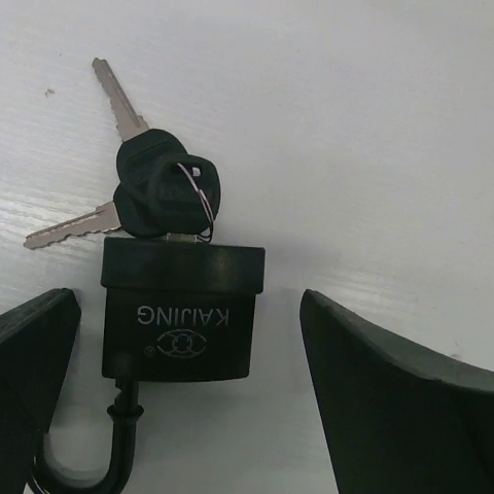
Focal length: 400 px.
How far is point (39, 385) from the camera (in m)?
0.116
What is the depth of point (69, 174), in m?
0.154
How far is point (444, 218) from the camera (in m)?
0.182
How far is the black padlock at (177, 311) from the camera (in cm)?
13.9
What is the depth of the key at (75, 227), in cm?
15.1
